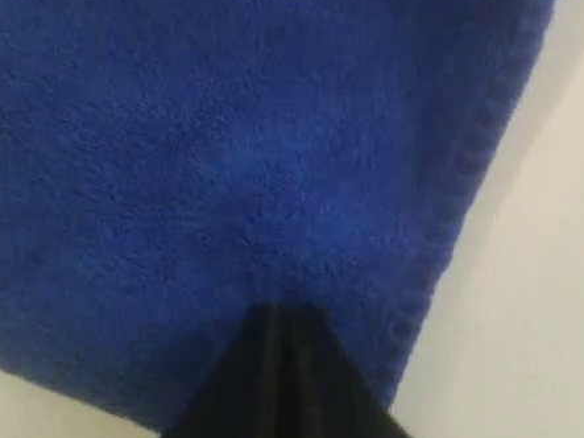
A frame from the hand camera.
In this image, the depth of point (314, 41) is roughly 12 cm.
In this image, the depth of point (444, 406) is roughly 13 cm.
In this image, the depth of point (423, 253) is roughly 12 cm.
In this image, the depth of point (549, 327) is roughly 13 cm.
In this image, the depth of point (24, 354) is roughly 14 cm.
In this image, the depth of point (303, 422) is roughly 8 cm.
